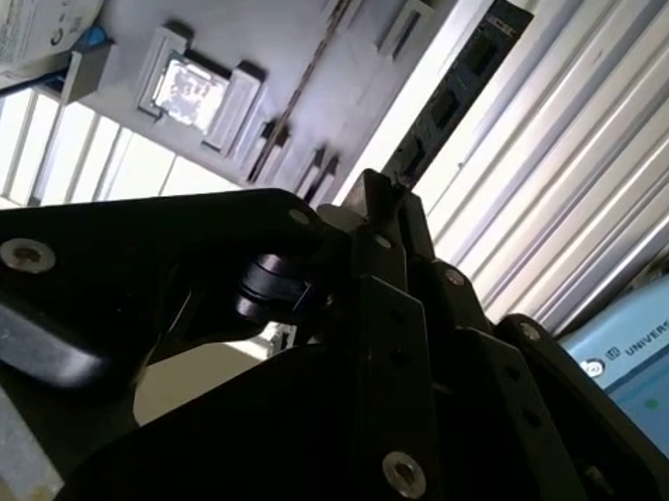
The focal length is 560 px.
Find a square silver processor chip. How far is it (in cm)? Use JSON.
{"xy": [189, 93], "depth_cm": 32.6}
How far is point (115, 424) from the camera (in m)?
0.068
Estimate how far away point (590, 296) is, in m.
0.399
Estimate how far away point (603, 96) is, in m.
0.332
